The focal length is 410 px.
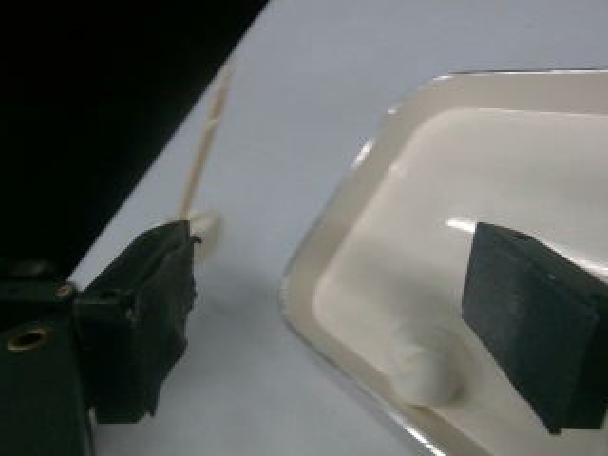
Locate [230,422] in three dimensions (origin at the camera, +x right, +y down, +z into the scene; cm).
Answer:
(-3.7, 10.0, 20.9)

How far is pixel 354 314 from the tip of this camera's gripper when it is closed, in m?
0.091

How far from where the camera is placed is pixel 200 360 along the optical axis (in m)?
0.249

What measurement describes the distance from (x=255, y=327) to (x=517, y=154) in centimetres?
15.8

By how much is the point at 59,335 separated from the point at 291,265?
0.495ft

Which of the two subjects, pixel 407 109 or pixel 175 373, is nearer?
pixel 407 109

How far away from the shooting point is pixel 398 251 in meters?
0.198

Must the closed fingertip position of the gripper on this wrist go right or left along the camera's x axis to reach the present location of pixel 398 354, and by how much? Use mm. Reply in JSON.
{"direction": "right", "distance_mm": 32}

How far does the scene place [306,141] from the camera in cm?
29.8

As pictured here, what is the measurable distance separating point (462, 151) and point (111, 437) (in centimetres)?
27.6

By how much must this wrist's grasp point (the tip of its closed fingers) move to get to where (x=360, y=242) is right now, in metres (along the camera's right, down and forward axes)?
(0.024, 0.001, 0.103)

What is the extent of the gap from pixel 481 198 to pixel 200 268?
19.7 centimetres

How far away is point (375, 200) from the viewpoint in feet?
0.733

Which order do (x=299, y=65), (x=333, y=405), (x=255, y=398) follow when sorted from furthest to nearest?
1. (x=299, y=65)
2. (x=255, y=398)
3. (x=333, y=405)

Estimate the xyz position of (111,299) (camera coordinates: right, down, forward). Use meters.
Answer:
(-0.032, 0.012, 0.067)

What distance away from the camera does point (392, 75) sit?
27.4 cm

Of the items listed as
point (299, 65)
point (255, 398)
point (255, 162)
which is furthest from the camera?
point (299, 65)

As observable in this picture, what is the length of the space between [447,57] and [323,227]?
0.130 metres

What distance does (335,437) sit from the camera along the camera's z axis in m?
0.171

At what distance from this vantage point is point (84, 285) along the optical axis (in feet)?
1.372

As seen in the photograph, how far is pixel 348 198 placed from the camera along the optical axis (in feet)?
0.723

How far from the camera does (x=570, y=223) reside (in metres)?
0.156

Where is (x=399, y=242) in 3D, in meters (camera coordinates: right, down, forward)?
(0.046, 0.007, 0.200)

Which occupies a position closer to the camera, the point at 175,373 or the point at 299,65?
the point at 175,373

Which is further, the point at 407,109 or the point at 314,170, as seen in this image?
the point at 314,170

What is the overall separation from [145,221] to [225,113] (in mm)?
136

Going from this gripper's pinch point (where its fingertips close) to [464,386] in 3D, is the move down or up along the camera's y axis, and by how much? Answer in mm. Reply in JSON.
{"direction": "down", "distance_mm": 51}
